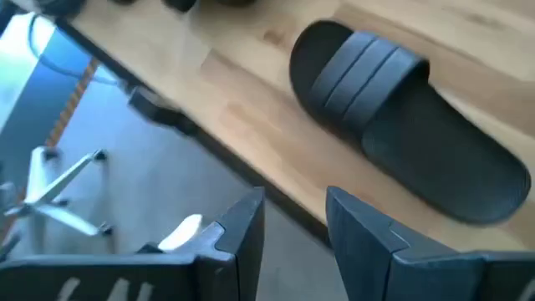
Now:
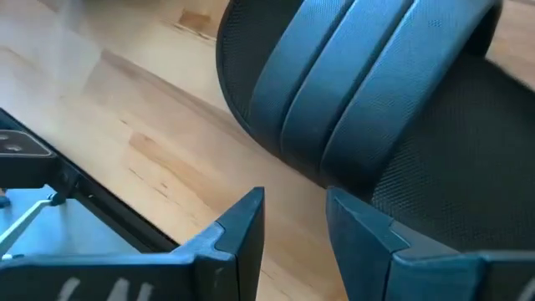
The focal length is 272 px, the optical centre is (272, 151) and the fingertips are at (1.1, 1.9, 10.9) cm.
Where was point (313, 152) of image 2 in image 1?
[336, 122]
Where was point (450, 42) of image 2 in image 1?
[399, 75]
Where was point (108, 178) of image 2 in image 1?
[210, 126]
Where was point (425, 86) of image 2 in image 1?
[385, 95]
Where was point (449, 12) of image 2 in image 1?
[400, 63]
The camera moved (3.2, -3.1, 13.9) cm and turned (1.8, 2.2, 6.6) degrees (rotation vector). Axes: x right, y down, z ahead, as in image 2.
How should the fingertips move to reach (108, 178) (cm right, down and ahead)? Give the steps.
Match in image 1: (210, 126)
Lens distortion: small
With the camera's turn undone = (210, 126) rotated by (-1.8, -2.2, -6.6) degrees = (197, 142)
Disparity in x = 197 - 108 = 89 px
Pixels from centre = 197 - 272 = -75 px
Depth = (focal length * move right - pixels from centre * move ahead) / disparity = (272 * 3.2 - (-75) * 13.9) / 89 = (870.4 - (-1042.5)) / 89 = 1912.9 / 89 = 21.5 cm
Right of the camera = (x - centre x) * depth / focal length = (108 - 272) * 21.5 / 272 = -13.0 cm
Down from the camera = (y - centre y) * depth / focal length = (178 - 151) * 21.5 / 272 = 2.1 cm
From the fingertips = (right, down, depth) - fingertips = (-13.0, 2.1, 21.5) - (1.1, 1.9, 10.9) = (-14.1, 0.2, 10.6) cm
If I closed now, would that point be between the fingertips? no
